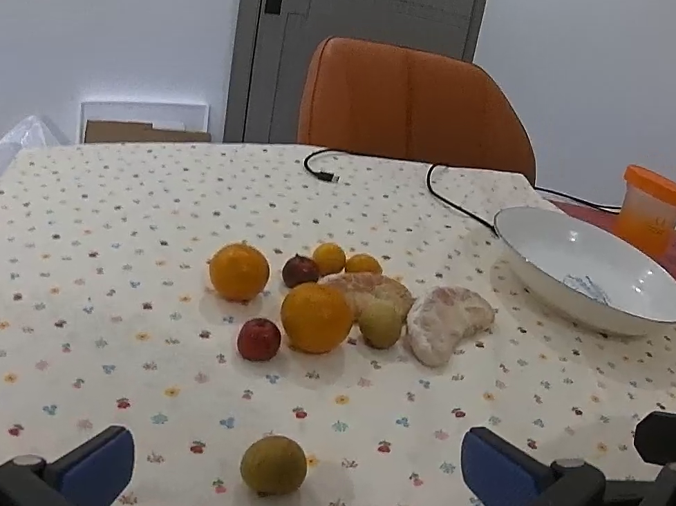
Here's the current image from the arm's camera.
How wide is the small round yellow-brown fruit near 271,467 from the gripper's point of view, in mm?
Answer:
28 mm
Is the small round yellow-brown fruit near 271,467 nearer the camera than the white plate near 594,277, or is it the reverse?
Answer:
the small round yellow-brown fruit
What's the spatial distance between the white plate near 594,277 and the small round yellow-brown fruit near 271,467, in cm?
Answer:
40.7 cm
